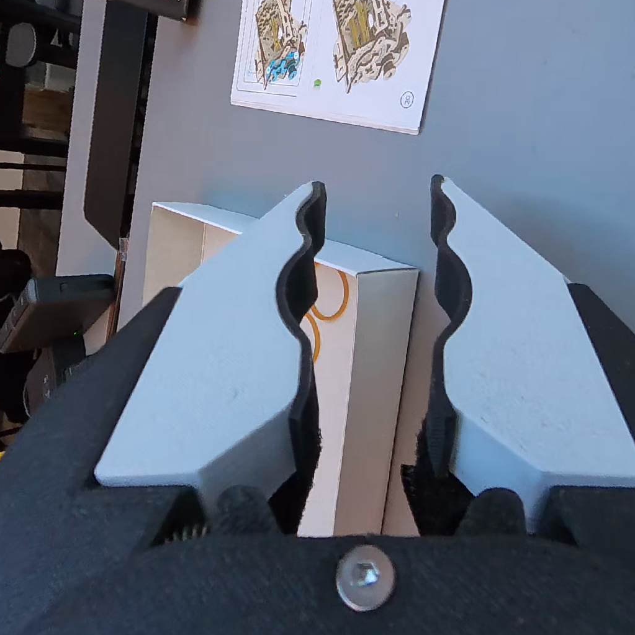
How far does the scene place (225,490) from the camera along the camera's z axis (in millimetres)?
72

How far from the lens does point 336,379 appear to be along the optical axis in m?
0.230

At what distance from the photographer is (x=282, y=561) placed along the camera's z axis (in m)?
0.058

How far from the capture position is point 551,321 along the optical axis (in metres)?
0.083

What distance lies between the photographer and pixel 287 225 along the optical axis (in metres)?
0.112

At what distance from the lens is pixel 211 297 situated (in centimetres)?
9.6

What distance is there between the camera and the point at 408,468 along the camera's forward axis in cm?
20.1

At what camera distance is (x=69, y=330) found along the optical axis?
1.589 ft

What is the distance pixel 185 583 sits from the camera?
5.8 centimetres
